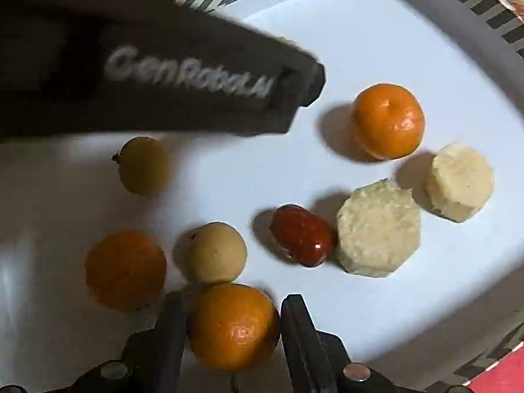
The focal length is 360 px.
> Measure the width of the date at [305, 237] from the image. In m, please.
Just about 0.018 m.
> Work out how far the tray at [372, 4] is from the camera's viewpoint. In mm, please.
It's roughly 184 mm from the lens.
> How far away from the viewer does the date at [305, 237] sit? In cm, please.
The camera is 13.0 cm from the date at [305, 237].
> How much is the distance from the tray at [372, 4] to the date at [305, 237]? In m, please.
They're about 0.163 m apart.
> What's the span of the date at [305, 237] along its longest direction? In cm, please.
2.7 cm.
